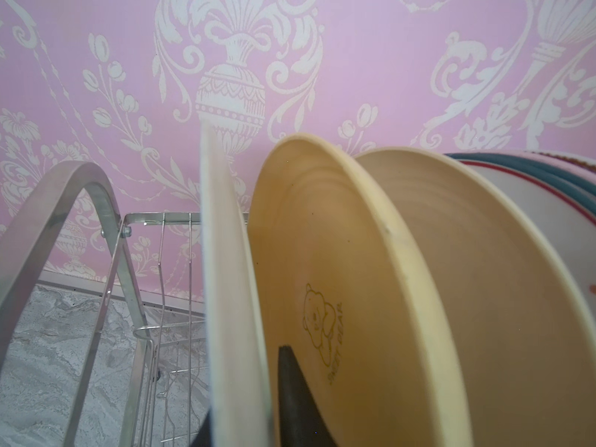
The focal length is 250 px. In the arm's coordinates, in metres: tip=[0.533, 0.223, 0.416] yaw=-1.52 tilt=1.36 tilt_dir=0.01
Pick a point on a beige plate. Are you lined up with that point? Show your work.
Beige plate: pixel (533, 362)
Spot straight below the gripper: (258, 361)
Offset right in the picture ~ 0.081 m
Offset up in the picture ~ -0.008 m
Picture right, in the arm's axes = (cos(yaw), sin(yaw)) = (cos(-1.52), sin(-1.52)) = (0.051, -0.999)
Picture up, in the arm's axes = (-sin(yaw), cos(yaw)) = (0.999, 0.051)
Move = offset right * picture right + offset up * picture up = 0.081 * (0.051, -0.999) + (-0.008) * (0.999, 0.051) = (-0.004, -0.081) m
Goal = tip + move = (0.533, 0.223) + (-0.004, -0.081) = (0.529, 0.142) m
Distance to move = sqrt((-0.004)**2 + (-0.081)**2) = 0.081 m
Lined up (within 0.02 m)? 0.081 >= 0.02, so no
